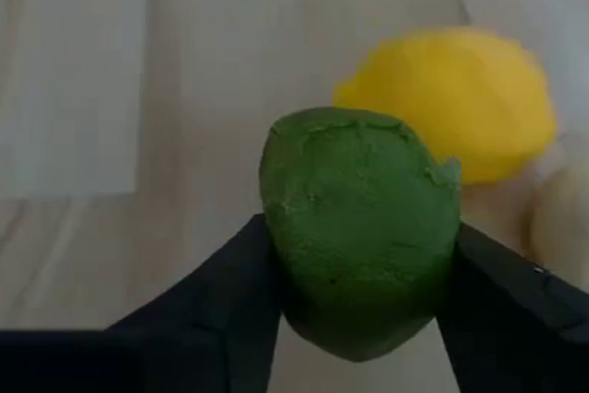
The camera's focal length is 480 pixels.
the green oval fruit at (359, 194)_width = 3.4 cm
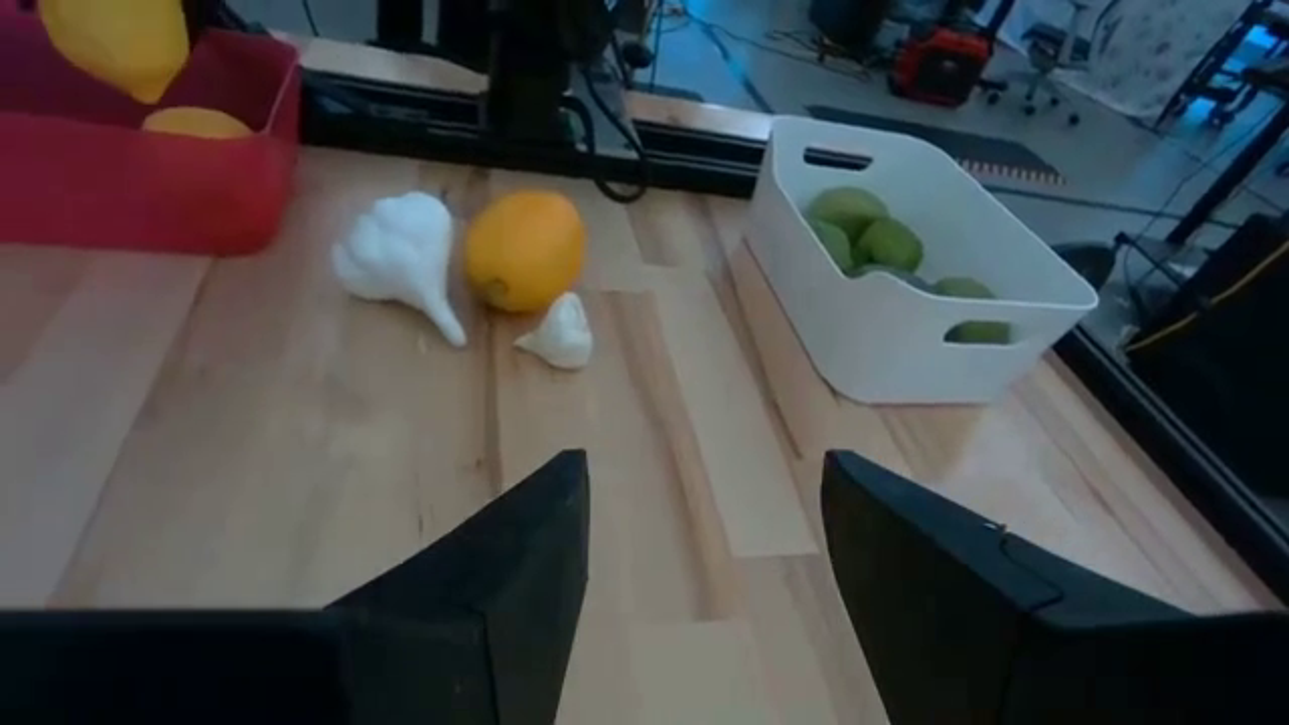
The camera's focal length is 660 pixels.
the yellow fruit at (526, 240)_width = 6.0 cm
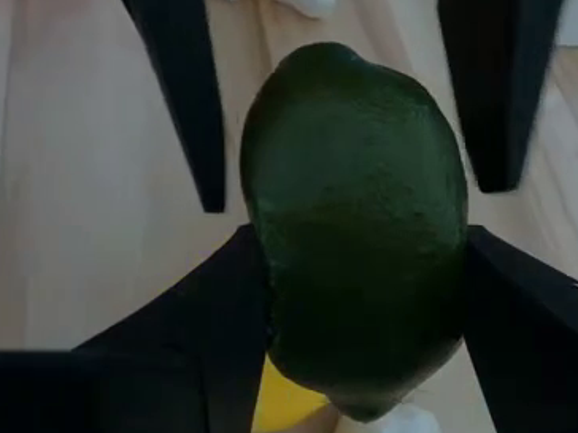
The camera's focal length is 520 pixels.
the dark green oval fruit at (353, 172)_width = 3.7 cm
